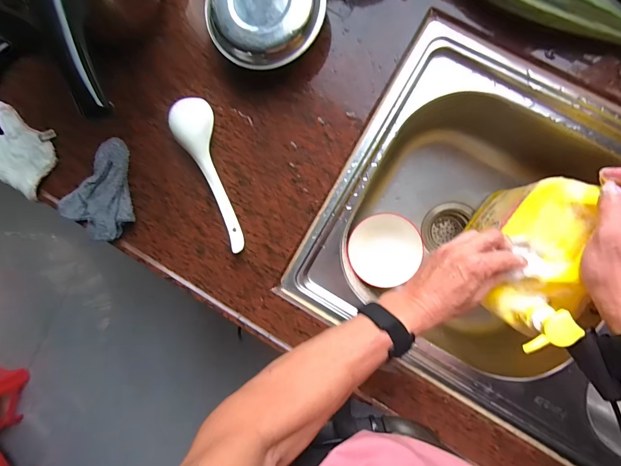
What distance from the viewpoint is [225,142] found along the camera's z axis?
49.4 cm

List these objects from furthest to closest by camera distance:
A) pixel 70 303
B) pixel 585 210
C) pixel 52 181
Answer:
pixel 70 303
pixel 52 181
pixel 585 210

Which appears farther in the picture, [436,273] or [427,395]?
[427,395]

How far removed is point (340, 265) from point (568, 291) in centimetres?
27.1

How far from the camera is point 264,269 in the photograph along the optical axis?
1.616ft

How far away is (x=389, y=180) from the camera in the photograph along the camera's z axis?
0.648 metres

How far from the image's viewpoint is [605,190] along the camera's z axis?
0.359 m

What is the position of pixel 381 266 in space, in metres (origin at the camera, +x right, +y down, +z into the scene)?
(0.126, 0.061, 0.608)

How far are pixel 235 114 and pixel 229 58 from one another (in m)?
0.073

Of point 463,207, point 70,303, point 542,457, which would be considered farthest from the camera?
point 70,303

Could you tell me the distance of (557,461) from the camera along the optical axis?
44.6 cm

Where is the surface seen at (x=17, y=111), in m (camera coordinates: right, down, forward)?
(-0.467, -0.194, 0.541)

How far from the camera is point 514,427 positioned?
457mm

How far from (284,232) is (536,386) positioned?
41.0 centimetres

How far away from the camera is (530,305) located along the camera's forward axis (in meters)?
0.396

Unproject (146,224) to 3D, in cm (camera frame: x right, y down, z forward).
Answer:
(-24.9, -1.3, 51.6)

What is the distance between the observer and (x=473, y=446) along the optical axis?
45.5 centimetres

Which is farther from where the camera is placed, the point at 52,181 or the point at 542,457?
the point at 52,181

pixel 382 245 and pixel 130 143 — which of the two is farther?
pixel 382 245

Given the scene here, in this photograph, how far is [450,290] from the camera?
1.226 feet

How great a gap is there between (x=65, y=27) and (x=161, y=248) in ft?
0.943

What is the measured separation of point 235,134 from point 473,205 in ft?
1.456

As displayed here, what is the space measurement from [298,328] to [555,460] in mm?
376
